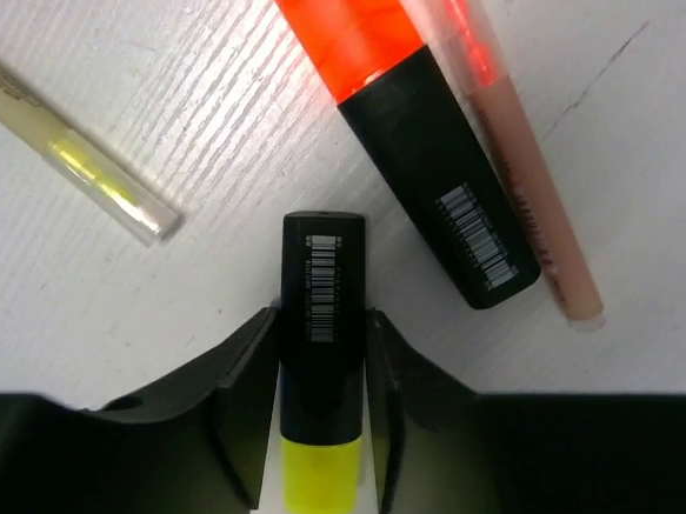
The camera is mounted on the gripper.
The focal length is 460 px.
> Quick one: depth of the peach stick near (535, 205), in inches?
5.2
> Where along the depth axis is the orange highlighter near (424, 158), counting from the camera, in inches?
4.8
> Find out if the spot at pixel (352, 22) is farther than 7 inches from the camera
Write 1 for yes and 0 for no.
0
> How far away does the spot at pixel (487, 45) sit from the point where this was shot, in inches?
4.8
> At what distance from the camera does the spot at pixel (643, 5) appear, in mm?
123
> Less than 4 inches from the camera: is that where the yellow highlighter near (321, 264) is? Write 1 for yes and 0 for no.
0
